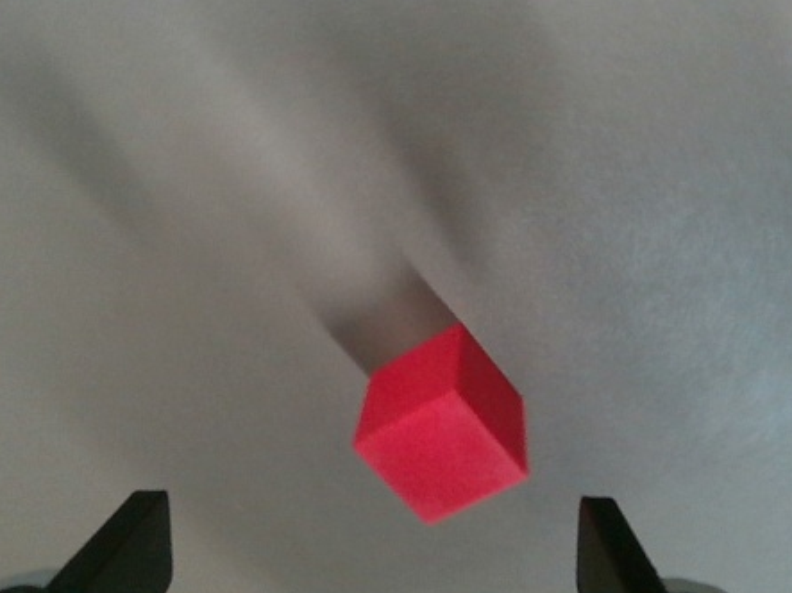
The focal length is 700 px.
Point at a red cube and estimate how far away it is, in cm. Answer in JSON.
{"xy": [438, 434], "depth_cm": 17.0}
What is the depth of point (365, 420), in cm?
18.4
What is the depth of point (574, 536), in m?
0.224
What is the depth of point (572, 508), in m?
0.220
